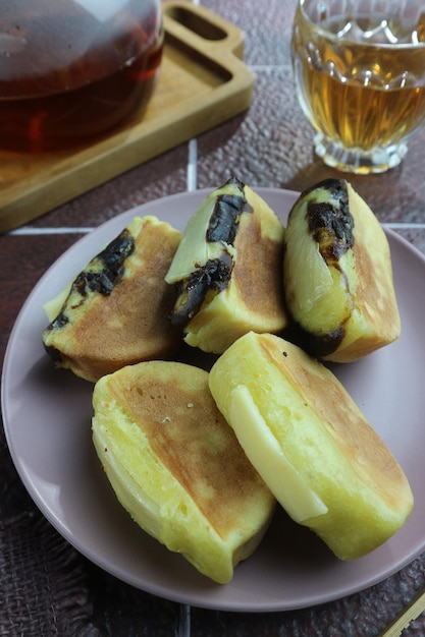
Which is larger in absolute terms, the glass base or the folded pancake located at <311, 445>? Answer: The folded pancake
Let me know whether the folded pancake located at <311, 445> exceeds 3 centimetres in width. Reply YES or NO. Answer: YES
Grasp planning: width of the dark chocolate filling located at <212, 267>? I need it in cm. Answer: 1.5 centimetres
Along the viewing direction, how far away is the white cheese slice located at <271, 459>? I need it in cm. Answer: 37.3 centimetres
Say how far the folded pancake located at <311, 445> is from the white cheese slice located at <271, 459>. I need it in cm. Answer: 1.5 centimetres
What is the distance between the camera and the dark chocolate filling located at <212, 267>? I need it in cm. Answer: 42.1 centimetres
